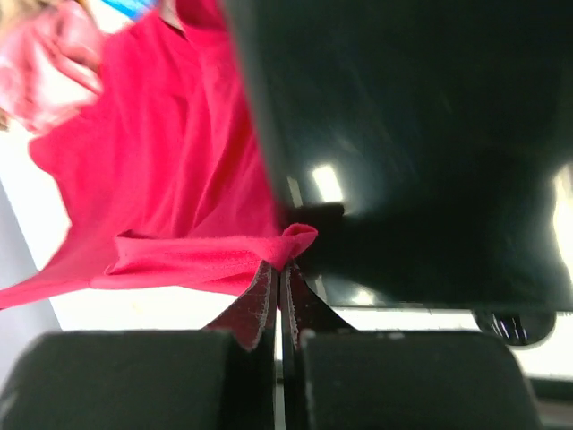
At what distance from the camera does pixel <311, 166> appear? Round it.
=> roughly 14 cm
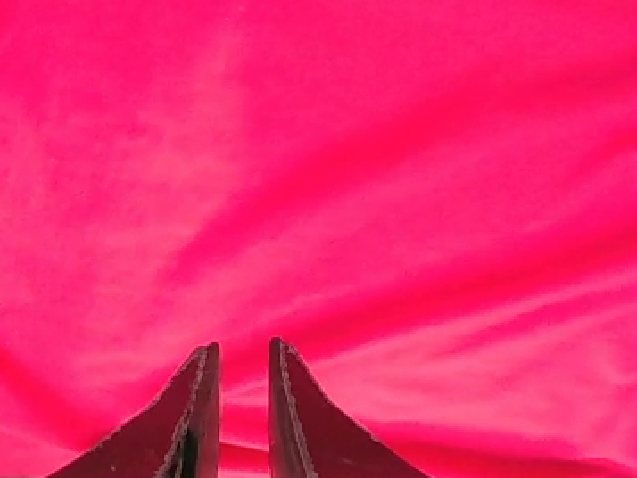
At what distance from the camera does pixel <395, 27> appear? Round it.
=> roughly 19 cm
